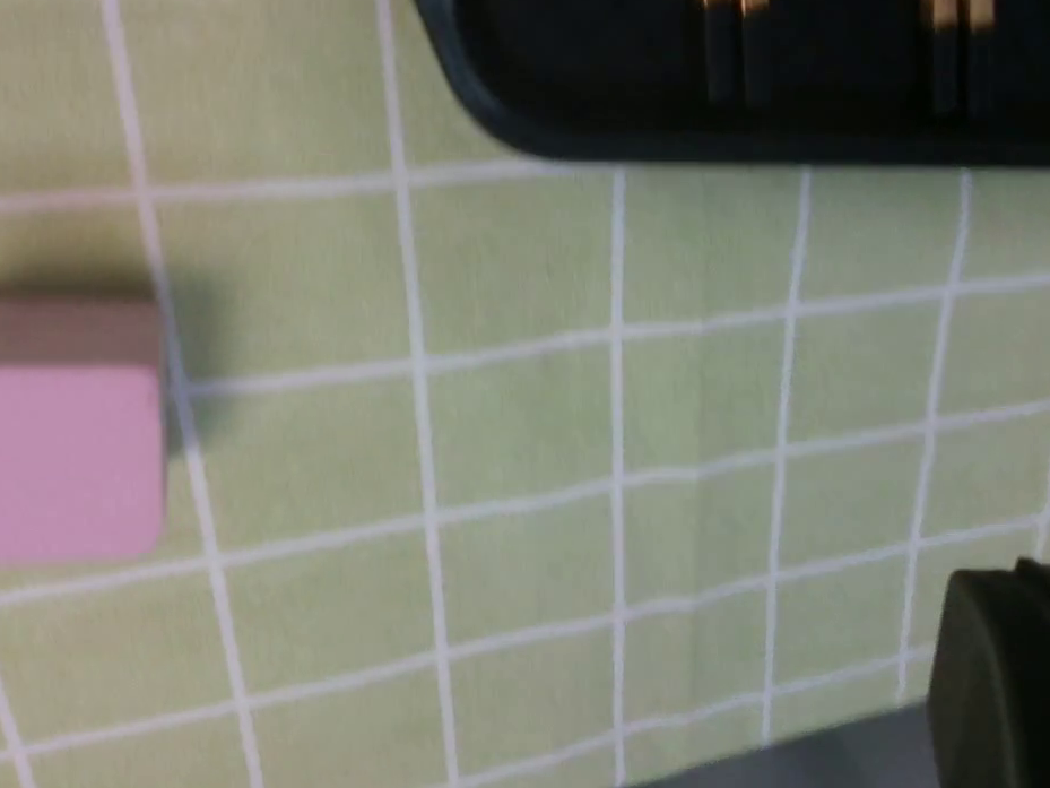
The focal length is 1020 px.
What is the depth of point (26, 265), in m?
0.195
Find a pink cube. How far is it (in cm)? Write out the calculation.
Position in the image: (49, 439)
Edges: (40, 283), (50, 562)
Size in pixels = √((50 - 40)² + (562 - 283)²) = 279 px
True size ≈ 5.3 cm
Depth = focal length × true size / size in pixels = 1020 × 5.3 / 279 = 19.4 cm
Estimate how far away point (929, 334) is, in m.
0.288
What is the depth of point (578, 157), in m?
0.215
